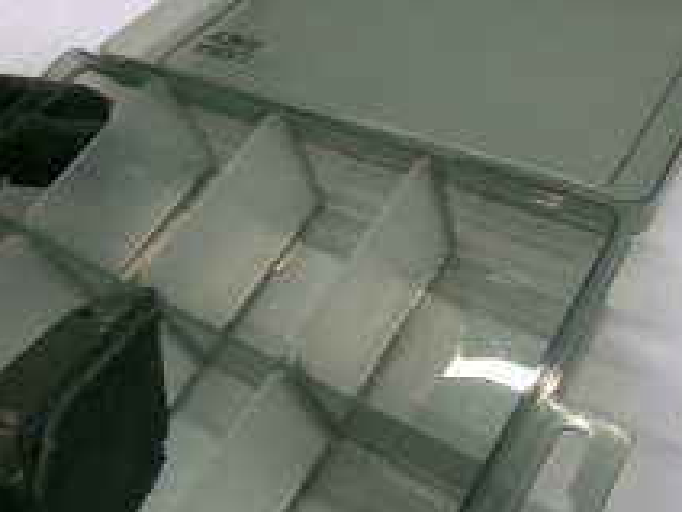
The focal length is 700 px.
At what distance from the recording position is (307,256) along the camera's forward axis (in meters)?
0.220

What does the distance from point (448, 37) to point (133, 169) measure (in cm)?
12.2

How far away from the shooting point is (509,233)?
0.641ft

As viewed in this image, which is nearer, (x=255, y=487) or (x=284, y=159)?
(x=255, y=487)

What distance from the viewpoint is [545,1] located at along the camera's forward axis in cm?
25.4

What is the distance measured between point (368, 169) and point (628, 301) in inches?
3.30

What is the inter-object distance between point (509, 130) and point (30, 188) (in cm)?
16.0

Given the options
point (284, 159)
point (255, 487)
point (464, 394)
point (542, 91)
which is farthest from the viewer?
point (542, 91)

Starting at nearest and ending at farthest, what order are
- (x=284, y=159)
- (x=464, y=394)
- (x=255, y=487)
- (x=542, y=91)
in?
1. (x=255, y=487)
2. (x=464, y=394)
3. (x=284, y=159)
4. (x=542, y=91)

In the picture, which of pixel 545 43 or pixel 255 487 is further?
pixel 545 43

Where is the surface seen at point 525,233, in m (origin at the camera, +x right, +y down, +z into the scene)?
(0.052, -0.006, 0.193)

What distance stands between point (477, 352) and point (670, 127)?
3.66 inches

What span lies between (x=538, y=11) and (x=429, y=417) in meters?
0.156

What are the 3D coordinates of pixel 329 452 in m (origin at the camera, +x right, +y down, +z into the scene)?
(-0.003, 0.051, 0.179)

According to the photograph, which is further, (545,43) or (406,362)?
(545,43)

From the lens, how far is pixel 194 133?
0.785 ft

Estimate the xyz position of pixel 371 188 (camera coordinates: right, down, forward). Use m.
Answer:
(0.010, -0.021, 0.216)

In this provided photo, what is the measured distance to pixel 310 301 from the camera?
0.210 m

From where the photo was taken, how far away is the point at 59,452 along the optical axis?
6.5cm

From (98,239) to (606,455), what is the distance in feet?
0.532

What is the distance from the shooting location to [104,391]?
0.244ft

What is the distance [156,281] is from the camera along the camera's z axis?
183 mm

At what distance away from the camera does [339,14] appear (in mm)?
280
